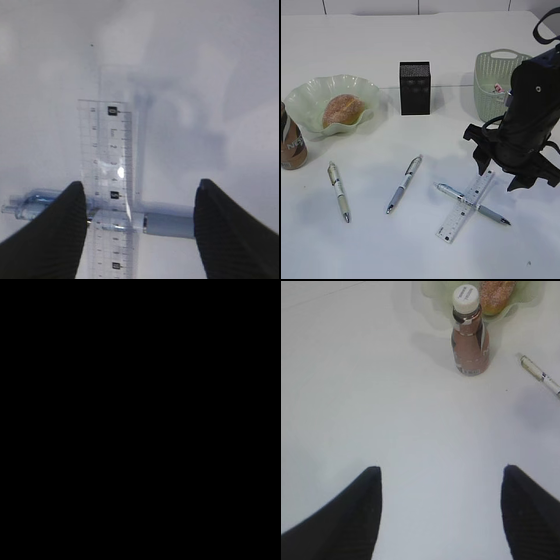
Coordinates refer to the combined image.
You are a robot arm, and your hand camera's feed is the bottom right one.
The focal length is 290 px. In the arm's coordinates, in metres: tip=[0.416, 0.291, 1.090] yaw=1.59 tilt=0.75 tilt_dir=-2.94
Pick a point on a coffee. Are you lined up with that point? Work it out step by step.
Coffee: pixel (470, 333)
Spot straight below the gripper: (473, 512)
Offset right in the image ≈ 0.008 m
Offset up in the image ≈ 0.225 m
Image right, in the arm's axes = (cos(yaw), sin(yaw)) = (cos(1.59), sin(1.59)) = (-0.019, 1.000)
Image up, in the arm's axes = (-sin(yaw), cos(yaw)) = (-1.000, -0.019)
Move = offset right × image right + offset up × image up = 0.008 × (-0.019, 1.000) + 0.225 × (-1.000, -0.019) = (-0.225, 0.004) m
Target = tip + move = (0.416, 0.291) + (-0.225, 0.004) = (0.191, 0.295) m
Distance to move = √((-0.225)² + 0.004²) = 0.225 m
Lined up (within 0.02 m)? 0.225 ≥ 0.02, so no
